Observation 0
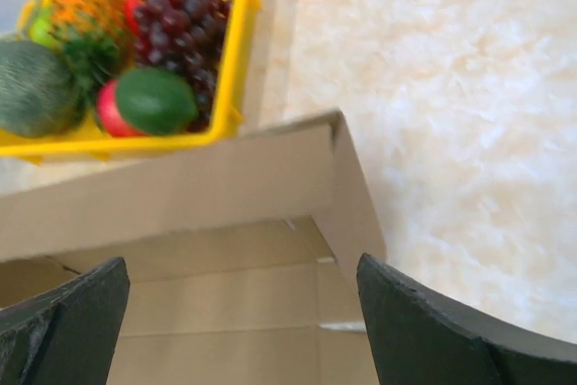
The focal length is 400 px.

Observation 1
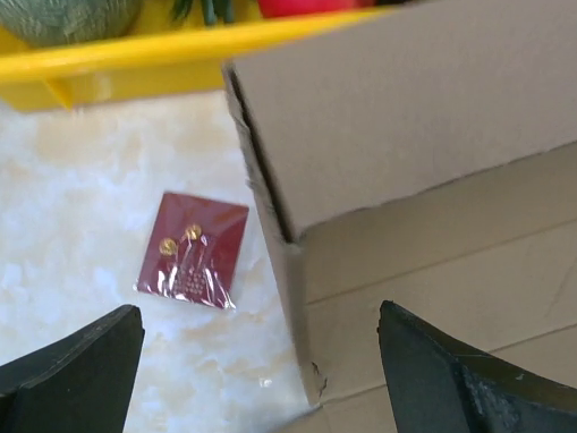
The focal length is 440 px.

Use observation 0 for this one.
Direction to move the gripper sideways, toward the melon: left.
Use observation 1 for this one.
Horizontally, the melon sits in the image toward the left.
